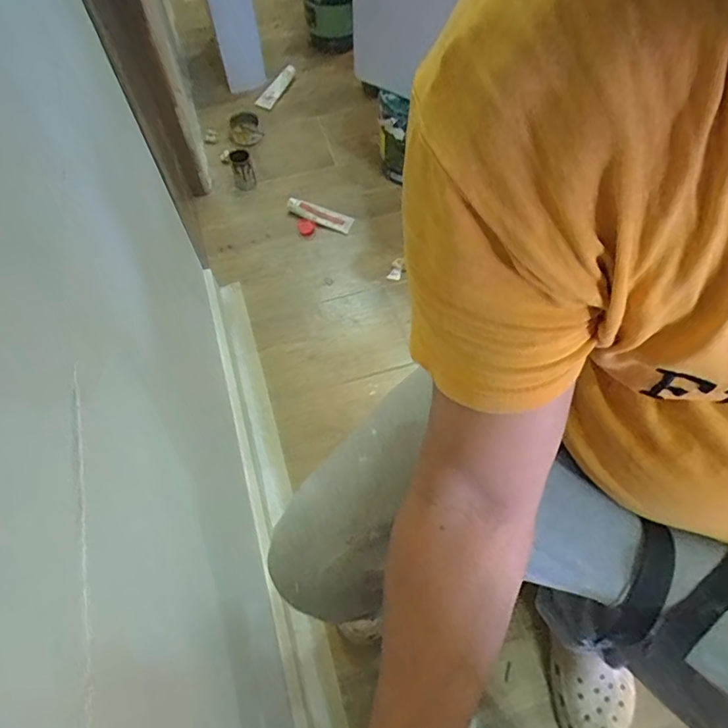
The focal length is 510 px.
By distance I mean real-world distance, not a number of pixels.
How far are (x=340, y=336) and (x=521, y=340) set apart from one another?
862 millimetres

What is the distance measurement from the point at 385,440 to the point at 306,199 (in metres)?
0.938

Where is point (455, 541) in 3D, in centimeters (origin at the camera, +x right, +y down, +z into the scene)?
(6.1, 11.8, 34.0)

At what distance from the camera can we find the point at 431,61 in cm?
21.4

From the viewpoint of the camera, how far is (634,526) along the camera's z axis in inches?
16.49

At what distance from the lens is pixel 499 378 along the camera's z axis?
26.0 centimetres

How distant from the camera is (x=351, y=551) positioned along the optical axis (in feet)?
1.353

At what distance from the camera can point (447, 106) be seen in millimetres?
193

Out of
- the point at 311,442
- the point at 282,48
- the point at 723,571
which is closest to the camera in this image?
the point at 723,571

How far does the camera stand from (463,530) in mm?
340

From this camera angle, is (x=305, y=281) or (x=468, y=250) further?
(x=305, y=281)

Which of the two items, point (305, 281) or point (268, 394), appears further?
point (305, 281)

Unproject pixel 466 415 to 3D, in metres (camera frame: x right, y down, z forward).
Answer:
(0.058, 0.029, 0.290)

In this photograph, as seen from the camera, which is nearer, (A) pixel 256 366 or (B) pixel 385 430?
(B) pixel 385 430

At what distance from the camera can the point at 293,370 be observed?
3.404 ft

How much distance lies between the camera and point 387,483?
1.430 feet

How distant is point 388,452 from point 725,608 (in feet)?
0.941

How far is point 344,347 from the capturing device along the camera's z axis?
3.530 feet

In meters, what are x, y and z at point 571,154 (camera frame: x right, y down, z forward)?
(0.071, -0.072, 0.175)

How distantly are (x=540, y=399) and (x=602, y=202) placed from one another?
0.111 m

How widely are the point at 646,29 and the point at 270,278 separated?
41.12 inches

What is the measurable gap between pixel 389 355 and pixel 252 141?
0.699 m

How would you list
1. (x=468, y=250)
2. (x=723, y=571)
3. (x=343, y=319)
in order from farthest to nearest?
1. (x=343, y=319)
2. (x=723, y=571)
3. (x=468, y=250)
